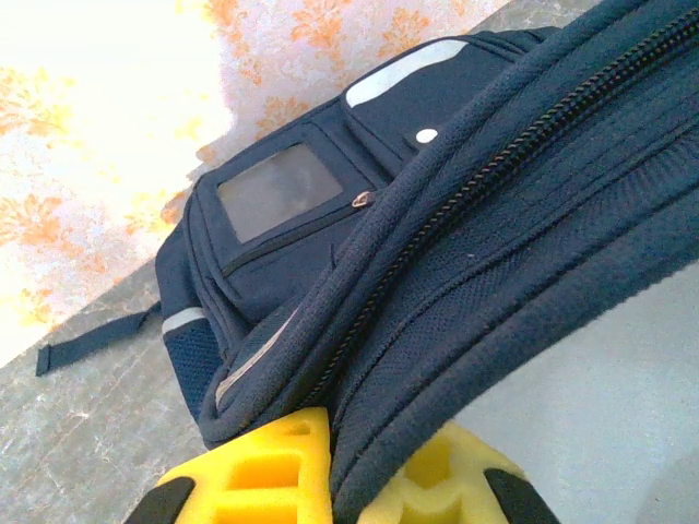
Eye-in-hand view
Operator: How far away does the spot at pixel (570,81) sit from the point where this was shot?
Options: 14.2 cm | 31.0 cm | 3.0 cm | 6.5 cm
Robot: 6.5 cm
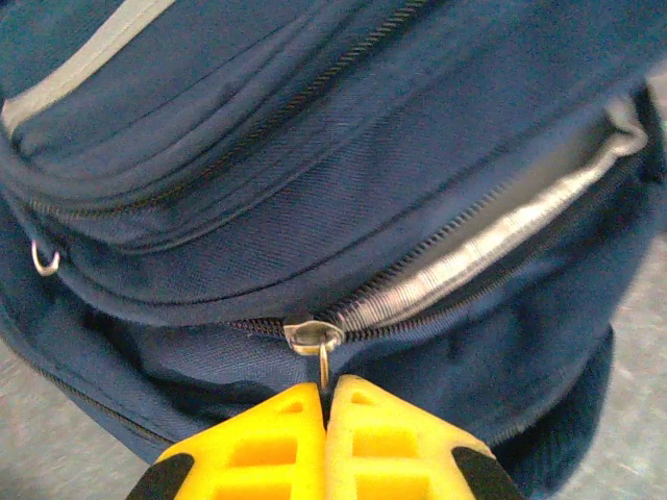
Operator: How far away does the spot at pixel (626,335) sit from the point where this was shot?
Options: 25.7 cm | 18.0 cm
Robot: 25.7 cm
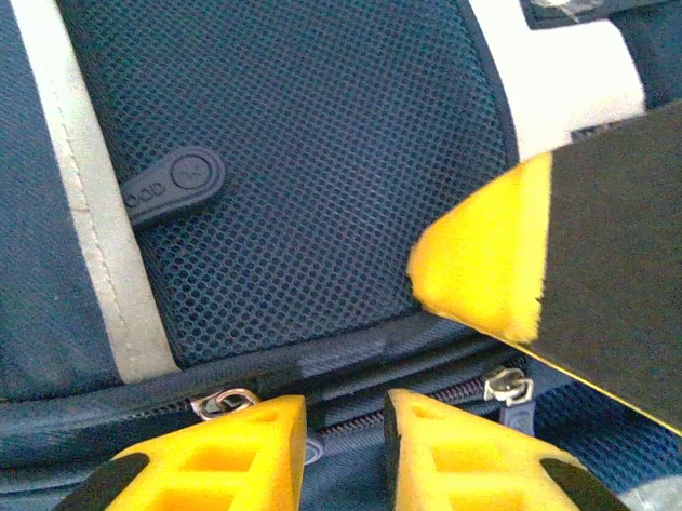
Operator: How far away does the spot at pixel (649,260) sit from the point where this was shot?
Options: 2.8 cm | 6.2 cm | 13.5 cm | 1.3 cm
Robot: 6.2 cm
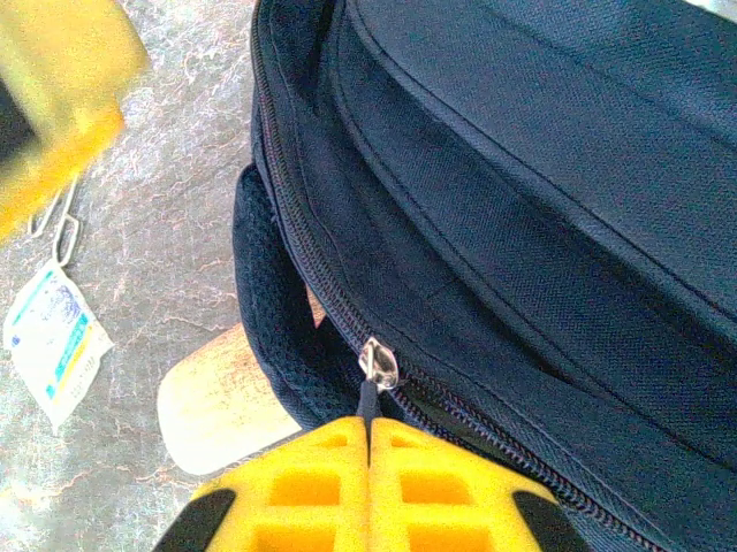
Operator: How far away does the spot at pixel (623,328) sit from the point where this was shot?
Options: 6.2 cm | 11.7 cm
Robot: 11.7 cm
